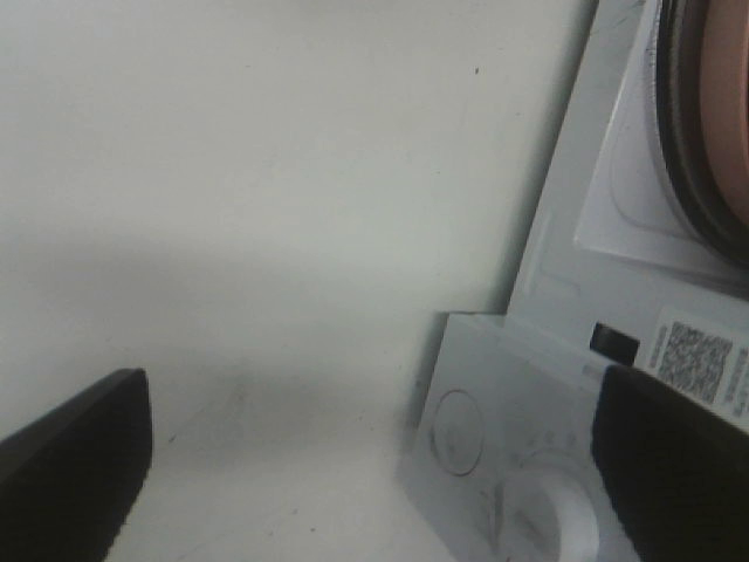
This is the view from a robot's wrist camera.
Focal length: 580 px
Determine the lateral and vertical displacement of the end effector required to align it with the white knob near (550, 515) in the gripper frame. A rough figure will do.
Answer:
The move is 6 centimeters right and 8 centimeters down.
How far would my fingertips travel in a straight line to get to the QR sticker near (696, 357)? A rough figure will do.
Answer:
Close to 12 centimeters.
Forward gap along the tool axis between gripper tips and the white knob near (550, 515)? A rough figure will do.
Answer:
I'd say 5 centimeters.
